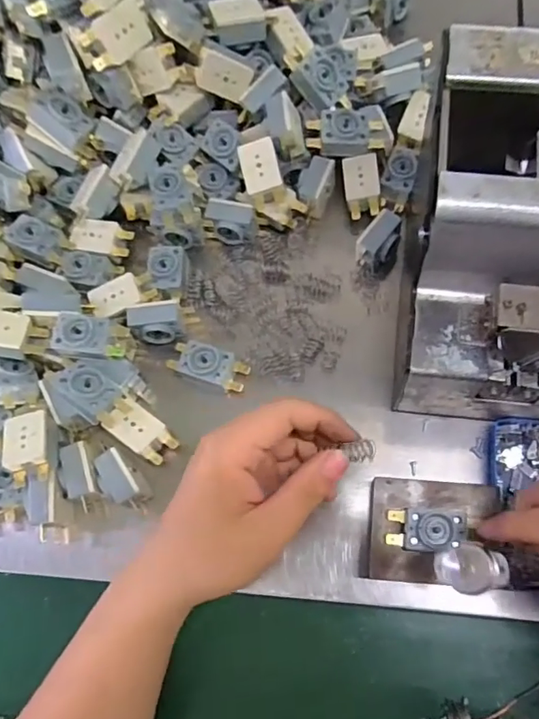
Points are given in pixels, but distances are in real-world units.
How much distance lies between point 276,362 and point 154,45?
244 mm

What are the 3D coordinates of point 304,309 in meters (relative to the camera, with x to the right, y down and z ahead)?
(0.030, -0.033, 0.395)

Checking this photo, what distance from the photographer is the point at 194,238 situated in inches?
16.88

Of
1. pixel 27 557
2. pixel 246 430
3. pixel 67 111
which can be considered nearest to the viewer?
pixel 246 430

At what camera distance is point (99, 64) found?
417mm

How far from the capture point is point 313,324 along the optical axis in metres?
0.38

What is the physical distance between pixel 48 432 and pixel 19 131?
0.24 m

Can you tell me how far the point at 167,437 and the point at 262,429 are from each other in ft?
0.41

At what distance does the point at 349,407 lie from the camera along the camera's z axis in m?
0.39

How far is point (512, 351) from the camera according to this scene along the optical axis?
27.8cm

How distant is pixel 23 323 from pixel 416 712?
37.5cm

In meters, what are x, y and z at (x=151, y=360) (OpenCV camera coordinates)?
(-0.086, 0.006, 0.398)

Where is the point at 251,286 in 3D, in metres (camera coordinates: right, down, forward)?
(-0.011, -0.052, 0.415)

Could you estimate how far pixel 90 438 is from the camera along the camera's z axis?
38.2cm

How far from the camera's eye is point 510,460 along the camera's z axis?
325 mm

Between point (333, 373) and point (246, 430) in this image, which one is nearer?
point (246, 430)

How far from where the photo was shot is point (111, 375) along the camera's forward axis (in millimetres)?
365

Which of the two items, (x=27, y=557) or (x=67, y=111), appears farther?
(x=67, y=111)

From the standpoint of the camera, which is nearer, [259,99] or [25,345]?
[25,345]

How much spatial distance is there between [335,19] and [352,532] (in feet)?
1.37

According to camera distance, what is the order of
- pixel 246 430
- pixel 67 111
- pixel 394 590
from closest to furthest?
pixel 246 430, pixel 394 590, pixel 67 111

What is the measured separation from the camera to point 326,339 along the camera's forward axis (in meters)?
0.39

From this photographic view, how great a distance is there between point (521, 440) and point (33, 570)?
0.35 meters
